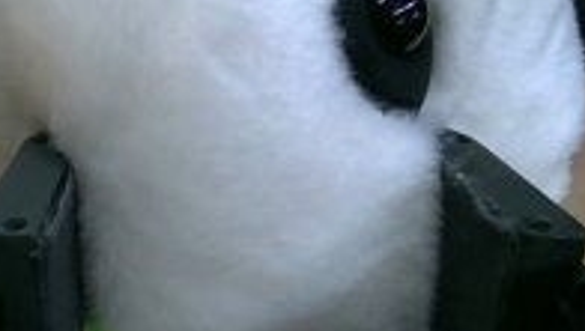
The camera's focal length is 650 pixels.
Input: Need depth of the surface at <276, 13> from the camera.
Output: 0.071 m
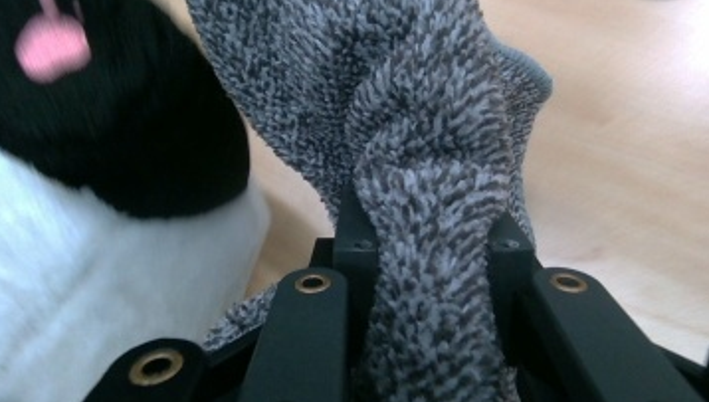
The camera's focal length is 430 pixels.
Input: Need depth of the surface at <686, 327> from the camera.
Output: 0.146 m
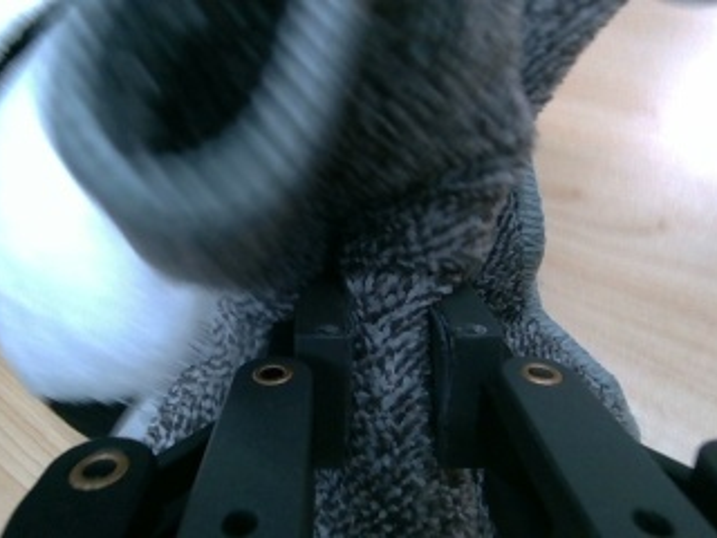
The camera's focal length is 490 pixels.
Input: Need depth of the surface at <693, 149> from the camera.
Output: 0.208 m
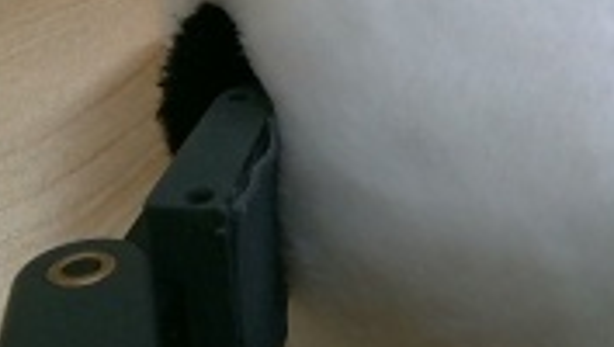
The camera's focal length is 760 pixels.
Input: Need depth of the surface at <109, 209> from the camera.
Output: 0.144 m
